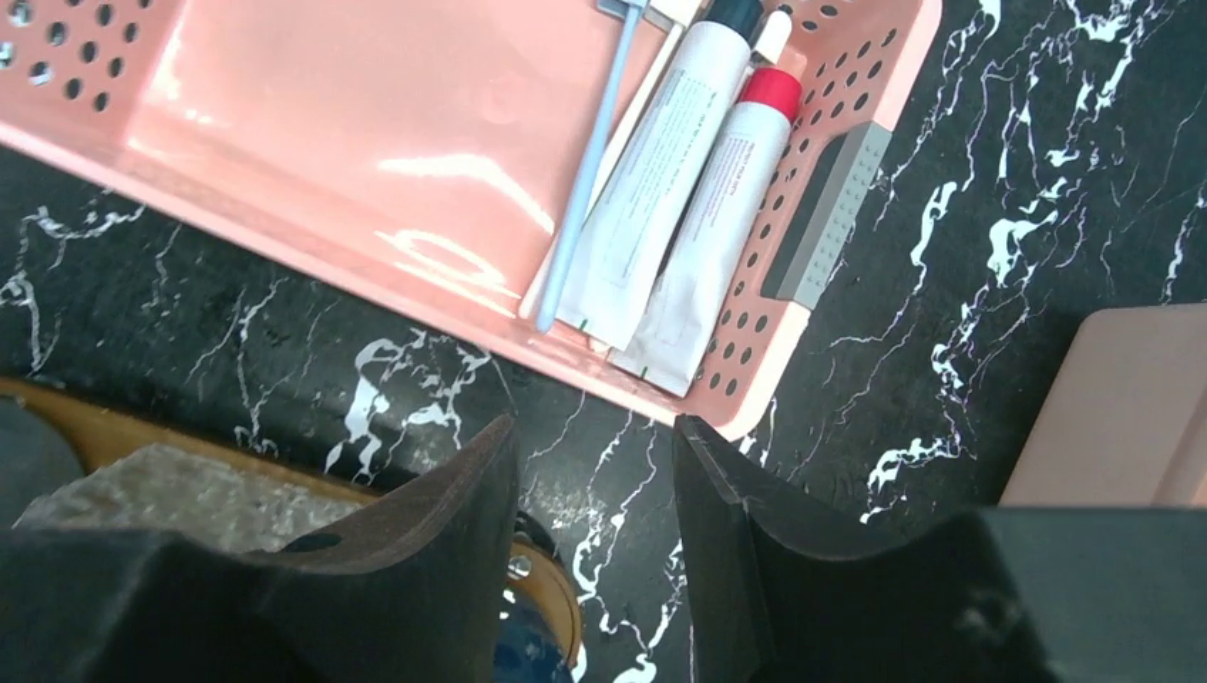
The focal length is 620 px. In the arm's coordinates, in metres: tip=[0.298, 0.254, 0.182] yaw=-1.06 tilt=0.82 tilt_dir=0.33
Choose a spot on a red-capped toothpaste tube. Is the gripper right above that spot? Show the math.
Red-capped toothpaste tube: pixel (659, 356)
Spot straight below the gripper: (540, 380)
Gap right in the image ≈ 0.062 m
Gap up in the image ≈ 0.003 m
Image right, in the arm's axes = (cos(yaw), sin(yaw)) = (cos(-1.06), sin(-1.06)) = (0.489, -0.872)
Image up, in the arm's axes = (-sin(yaw), cos(yaw)) = (0.872, 0.489)
Move = gap right × image right + gap up × image up = 0.062 × (0.489, -0.872) + 0.003 × (0.872, 0.489) = (0.033, -0.053) m
Goal = tip + move = (0.298, 0.254) + (0.033, -0.053) = (0.331, 0.201) m
Length of the move = √(0.033² + (-0.053)²) = 0.062 m
Lined up (within 0.02 m)? 0.062 ≥ 0.02, so no
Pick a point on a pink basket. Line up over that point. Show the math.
Pink basket: pixel (353, 134)
Spot straight below the gripper: (540, 380)
Gap right in the image ≈ -0.076 m
Gap up in the image ≈ 0.106 m
Image right, in the arm's axes = (cos(yaw), sin(yaw)) = (cos(-1.06), sin(-1.06)) = (0.489, -0.872)
Image up, in the arm's axes = (-sin(yaw), cos(yaw)) = (0.872, 0.489)
Move = gap right × image right + gap up × image up = -0.076 × (0.489, -0.872) + 0.106 × (0.872, 0.489) = (0.055, 0.118) m
Goal = tip + move = (0.298, 0.254) + (0.055, 0.118) = (0.353, 0.372) m
Length of the move = √(0.055² + 0.118²) = 0.130 m
Lined up before moving (within 0.02 m)? 0.130 ≥ 0.02, so no
